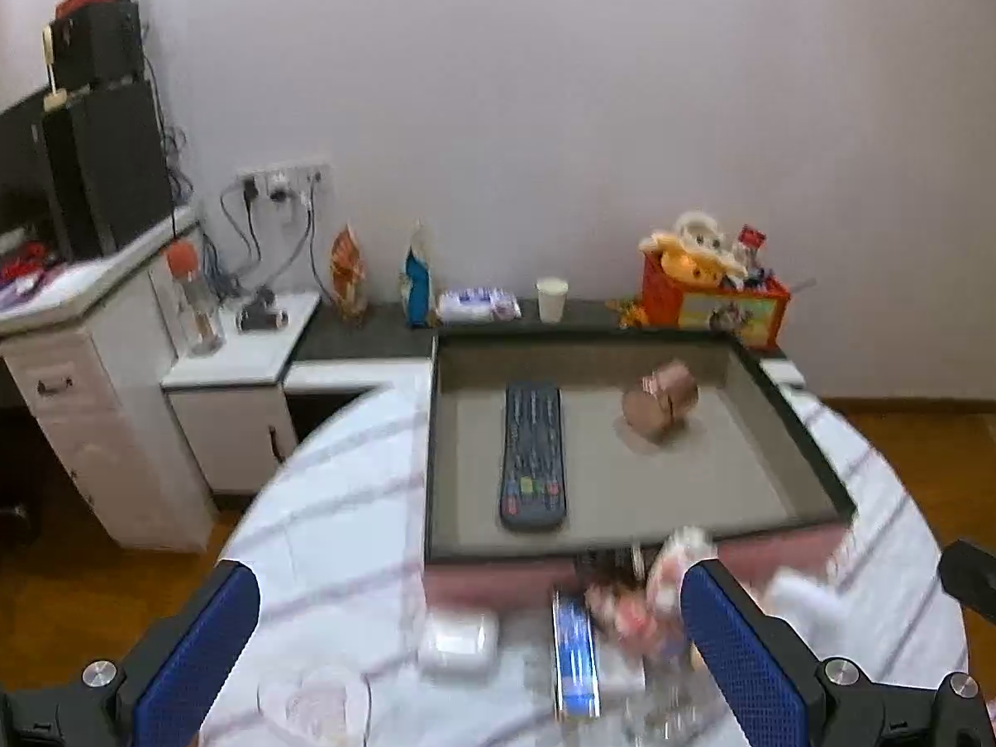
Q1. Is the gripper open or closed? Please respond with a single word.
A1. Open

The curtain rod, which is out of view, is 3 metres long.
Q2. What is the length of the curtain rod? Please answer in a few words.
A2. 3 metres

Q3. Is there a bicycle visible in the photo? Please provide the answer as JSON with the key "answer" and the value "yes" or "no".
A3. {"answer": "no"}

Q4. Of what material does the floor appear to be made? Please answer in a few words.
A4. Brown wood or wood laminate

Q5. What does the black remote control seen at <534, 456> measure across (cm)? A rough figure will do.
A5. approx. 5 cm

